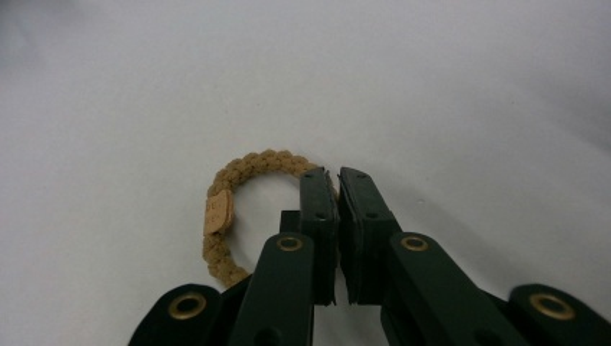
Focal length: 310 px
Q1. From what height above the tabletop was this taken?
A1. Around 4.5 inches

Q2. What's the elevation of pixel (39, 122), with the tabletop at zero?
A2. Around 0.0 inches

